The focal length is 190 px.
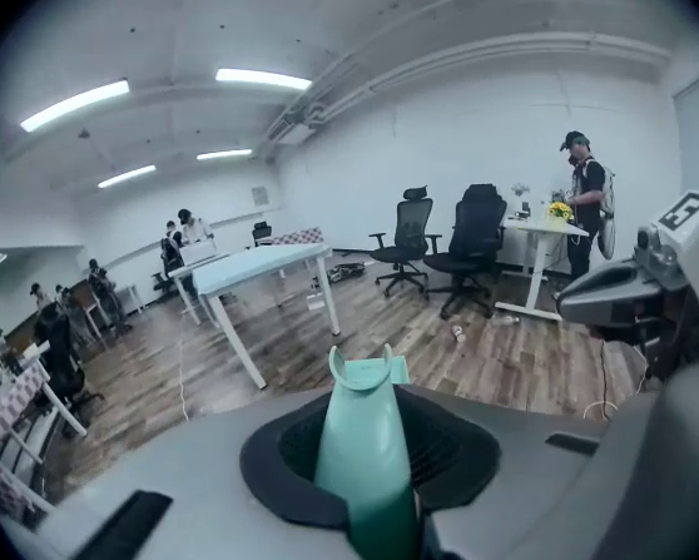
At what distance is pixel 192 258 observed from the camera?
7.041 feet

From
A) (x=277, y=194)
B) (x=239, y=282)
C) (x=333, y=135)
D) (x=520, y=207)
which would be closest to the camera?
(x=239, y=282)

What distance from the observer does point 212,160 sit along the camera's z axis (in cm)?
427.7

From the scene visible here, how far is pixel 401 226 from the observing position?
231.3cm

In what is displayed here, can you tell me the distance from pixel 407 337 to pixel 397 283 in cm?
109.3

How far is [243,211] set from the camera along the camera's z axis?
524.4 centimetres

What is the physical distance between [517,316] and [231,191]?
22.062ft

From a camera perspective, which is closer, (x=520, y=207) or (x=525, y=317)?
(x=525, y=317)

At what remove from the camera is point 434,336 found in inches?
51.45

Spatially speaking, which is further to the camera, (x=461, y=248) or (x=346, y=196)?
(x=346, y=196)

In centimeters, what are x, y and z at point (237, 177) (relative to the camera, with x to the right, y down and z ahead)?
(-333.1, -305.7, 490.2)

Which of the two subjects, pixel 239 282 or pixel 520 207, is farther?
pixel 520 207

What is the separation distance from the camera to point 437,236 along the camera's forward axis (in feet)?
5.560

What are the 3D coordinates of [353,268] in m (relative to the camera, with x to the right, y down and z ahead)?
(0.066, -0.178, 2.957)

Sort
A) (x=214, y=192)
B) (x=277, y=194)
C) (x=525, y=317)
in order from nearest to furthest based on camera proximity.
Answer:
(x=525, y=317) < (x=214, y=192) < (x=277, y=194)

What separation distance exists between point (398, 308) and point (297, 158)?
16.793 ft

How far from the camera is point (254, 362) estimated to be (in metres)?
1.381

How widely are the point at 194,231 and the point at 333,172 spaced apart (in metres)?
3.047

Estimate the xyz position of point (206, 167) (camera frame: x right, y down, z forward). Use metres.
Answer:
(-3.966, -3.134, 4.202)

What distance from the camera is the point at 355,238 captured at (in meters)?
4.325

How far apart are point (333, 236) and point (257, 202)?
9.425 feet

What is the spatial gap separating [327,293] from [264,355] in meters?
0.751

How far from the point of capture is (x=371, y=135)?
3039mm
